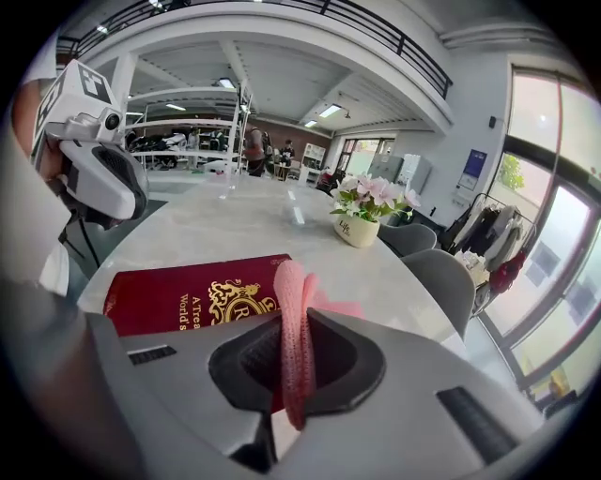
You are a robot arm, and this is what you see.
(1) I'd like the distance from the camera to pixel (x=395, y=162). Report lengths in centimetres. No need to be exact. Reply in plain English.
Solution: The scene depth at pixel (x=395, y=162) is 244 cm.
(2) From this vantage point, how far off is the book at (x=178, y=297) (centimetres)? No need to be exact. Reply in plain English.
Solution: The book at (x=178, y=297) lies at roughly 10 cm from the camera.
